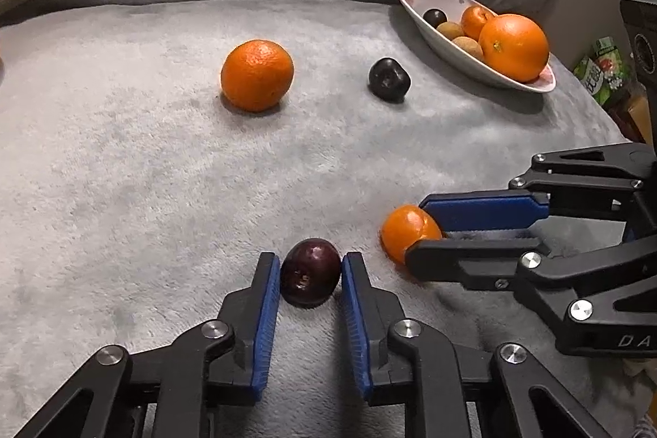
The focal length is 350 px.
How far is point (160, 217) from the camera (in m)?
0.127
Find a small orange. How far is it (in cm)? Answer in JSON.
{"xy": [256, 73], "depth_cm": 15.7}
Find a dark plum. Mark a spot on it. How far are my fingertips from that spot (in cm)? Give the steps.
Where the fingertips would meet: at (310, 263), depth ≈ 13.1 cm
Dark plum: at (310, 271), depth ≈ 11.4 cm
Ahead = object depth − fingertip depth = 11.4 − 13.1 = -1.7 cm
Right of the fingertips ≈ 0.0 cm
Down from the fingertips ≈ -0.2 cm
Straight-line distance = √(ahead² + right² + down²) = √((-1.7)² + 0.0² + (-0.2)²) = 1.7 cm
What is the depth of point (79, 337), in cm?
8.9
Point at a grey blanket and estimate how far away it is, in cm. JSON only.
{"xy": [102, 199], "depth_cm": 12.4}
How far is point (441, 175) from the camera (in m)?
0.182
